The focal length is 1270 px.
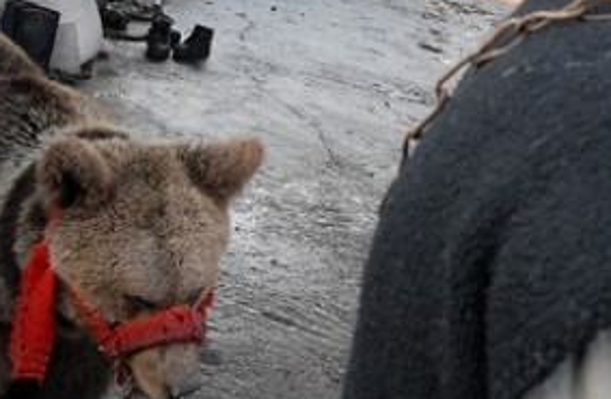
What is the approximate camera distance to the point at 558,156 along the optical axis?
1.02m

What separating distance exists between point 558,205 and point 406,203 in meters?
0.23

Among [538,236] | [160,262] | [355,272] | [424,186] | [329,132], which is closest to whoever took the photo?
[538,236]

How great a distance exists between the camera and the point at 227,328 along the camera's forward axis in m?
4.93

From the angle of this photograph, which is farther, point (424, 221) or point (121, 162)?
point (121, 162)

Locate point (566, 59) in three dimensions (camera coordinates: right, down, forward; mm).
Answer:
(230, -123, 1099)

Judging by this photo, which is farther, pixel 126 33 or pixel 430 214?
pixel 126 33

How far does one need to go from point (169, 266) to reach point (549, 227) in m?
2.21

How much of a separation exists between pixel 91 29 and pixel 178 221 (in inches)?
182

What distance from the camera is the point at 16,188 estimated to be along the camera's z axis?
329cm

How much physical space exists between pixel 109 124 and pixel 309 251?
2211 mm

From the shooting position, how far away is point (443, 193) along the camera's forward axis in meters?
1.14

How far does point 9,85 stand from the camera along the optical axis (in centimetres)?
365

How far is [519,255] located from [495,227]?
0.05m

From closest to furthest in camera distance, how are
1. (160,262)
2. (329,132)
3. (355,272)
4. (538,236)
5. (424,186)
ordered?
(538,236) → (424,186) → (160,262) → (355,272) → (329,132)

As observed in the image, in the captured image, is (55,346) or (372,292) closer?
(372,292)

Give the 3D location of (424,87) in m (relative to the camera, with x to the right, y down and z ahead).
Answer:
(0.84, -0.79, 8.93)

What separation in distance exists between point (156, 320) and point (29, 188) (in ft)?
1.60

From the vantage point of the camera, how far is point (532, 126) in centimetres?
106

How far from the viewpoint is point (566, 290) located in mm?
956

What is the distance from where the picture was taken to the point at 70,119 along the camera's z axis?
3636 millimetres

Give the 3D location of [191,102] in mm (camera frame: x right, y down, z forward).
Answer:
(-662, -566, 7407)

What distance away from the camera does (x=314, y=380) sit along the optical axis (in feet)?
15.5
